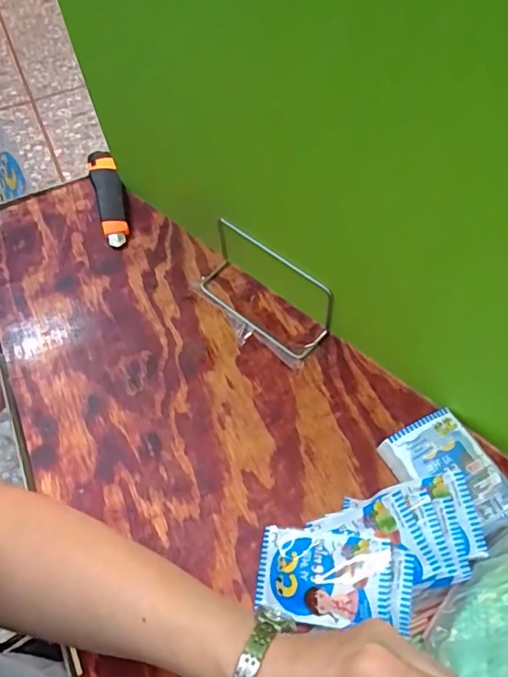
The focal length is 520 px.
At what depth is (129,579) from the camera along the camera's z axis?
30.7 centimetres

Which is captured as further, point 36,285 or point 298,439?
point 36,285

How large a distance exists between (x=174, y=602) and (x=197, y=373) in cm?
25.7

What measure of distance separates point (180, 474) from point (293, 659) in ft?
0.752

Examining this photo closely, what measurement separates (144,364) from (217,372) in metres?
0.078

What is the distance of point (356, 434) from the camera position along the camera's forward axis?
0.492 m

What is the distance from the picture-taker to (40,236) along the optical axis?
0.646m

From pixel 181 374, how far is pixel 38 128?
169.0cm

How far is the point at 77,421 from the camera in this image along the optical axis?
509mm

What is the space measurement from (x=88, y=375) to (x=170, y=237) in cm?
19.8

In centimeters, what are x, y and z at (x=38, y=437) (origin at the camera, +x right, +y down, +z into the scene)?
(-21.2, 9.8, 50.7)

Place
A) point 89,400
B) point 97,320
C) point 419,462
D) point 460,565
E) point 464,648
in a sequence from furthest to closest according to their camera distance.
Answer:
point 97,320
point 89,400
point 419,462
point 460,565
point 464,648

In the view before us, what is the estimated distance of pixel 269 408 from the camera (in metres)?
0.508

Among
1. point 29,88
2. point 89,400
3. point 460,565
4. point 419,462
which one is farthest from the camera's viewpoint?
point 29,88

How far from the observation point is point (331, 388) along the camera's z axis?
20.24 inches

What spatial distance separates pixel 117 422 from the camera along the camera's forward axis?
1.652ft

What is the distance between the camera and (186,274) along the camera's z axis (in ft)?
1.908

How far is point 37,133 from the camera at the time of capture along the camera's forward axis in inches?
72.83

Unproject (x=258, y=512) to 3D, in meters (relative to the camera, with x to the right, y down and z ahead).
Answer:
(0.004, 0.154, 0.454)

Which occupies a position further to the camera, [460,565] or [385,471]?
[385,471]

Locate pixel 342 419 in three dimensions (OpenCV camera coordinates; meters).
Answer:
(0.085, 0.078, 0.498)

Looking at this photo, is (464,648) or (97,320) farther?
(97,320)

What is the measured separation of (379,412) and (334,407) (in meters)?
0.044
